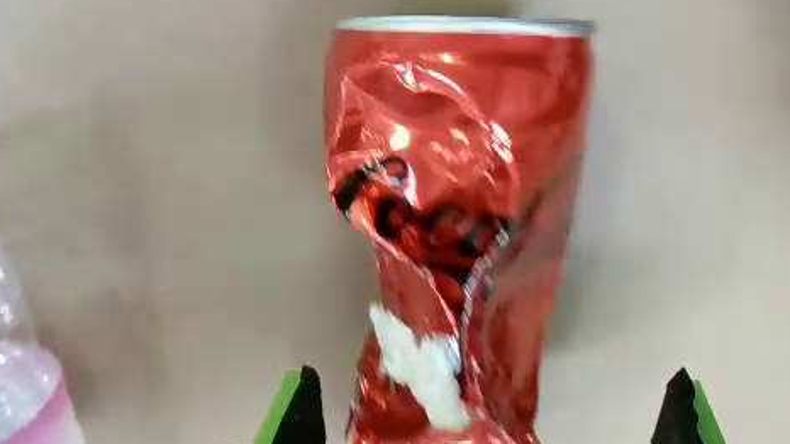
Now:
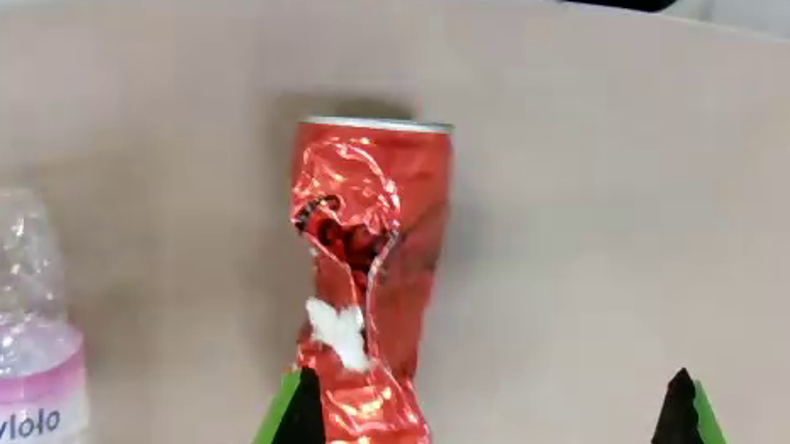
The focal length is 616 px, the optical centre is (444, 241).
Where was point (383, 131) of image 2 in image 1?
[480, 37]
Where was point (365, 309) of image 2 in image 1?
[461, 340]
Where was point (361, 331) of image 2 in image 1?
[456, 373]
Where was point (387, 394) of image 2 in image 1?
out of view
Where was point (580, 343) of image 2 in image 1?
[740, 321]
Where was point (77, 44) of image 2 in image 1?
out of view
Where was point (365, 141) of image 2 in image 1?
[448, 58]
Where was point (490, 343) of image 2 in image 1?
[628, 331]
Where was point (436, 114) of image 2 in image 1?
[548, 10]
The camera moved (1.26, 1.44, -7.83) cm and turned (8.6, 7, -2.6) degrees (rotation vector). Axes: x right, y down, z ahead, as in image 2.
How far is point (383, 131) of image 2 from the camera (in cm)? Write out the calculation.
In image 1: (480, 37)
Lens distortion: small
With the camera's turn undone = (480, 37) rotated by (-8.6, -7, 2.6) degrees = (411, 136)
Shift in x = 411 - 383 = 28 px
Pixels from centre = 411 - 444 = -33 px
Depth = (focal length * move right - pixels from centre * move ahead) / shift = (616 * 1.26 - (-33) * (-7.83)) / 28 = (776.16 - 258.39) / 28 = 517.77 / 28 = 18.5 cm
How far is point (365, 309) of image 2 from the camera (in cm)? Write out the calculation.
In image 1: (461, 340)
Lens distortion: small
With the camera's turn undone = (461, 340) rotated by (-8.6, -7, 2.6) degrees = (378, 438)
Shift in y = 438 - 309 = 129 px
Pixels from centre = 438 - 241 = 197 px
Depth = (focal length * move down - pixels from centre * move ahead) / shift = (616 * 1.44 - 197 * (-7.83)) / 129 = (887.04 - (-1542.51)) / 129 = 2429.55 / 129 = 18.8 cm
